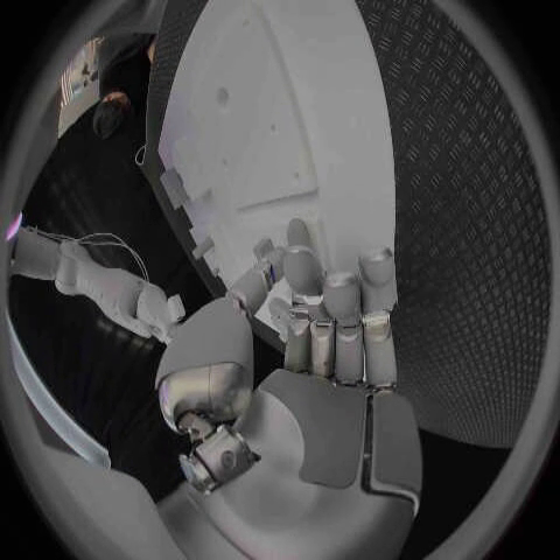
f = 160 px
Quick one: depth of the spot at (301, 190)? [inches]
about 4.0 inches
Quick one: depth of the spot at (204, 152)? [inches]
about 5.9 inches
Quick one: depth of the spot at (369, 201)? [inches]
about 3.4 inches
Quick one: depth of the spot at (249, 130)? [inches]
about 3.8 inches
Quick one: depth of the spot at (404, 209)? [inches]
about 3.0 inches
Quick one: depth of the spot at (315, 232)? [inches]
about 4.6 inches
